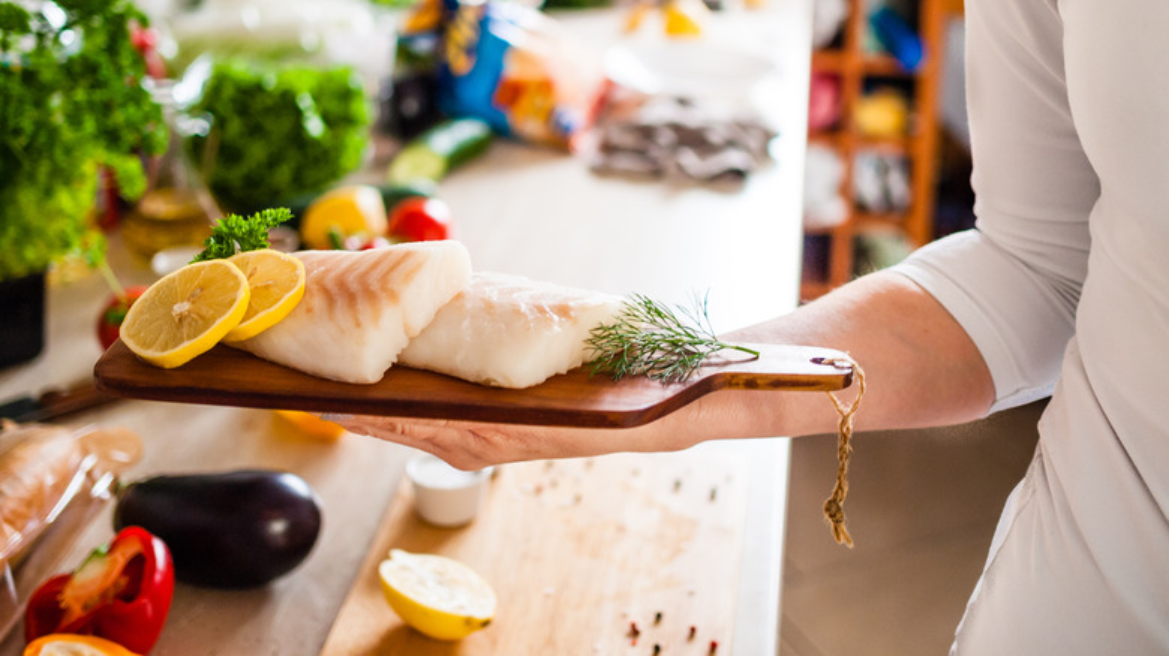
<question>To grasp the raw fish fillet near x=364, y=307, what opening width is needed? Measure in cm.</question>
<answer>7 cm</answer>
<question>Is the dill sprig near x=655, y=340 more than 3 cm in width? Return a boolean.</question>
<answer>true</answer>
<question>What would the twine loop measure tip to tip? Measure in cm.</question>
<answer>10 cm</answer>
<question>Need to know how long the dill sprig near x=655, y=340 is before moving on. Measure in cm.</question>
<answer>9 cm</answer>
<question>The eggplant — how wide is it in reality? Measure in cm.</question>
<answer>7 cm</answer>
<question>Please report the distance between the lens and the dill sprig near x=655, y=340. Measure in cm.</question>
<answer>90 cm</answer>
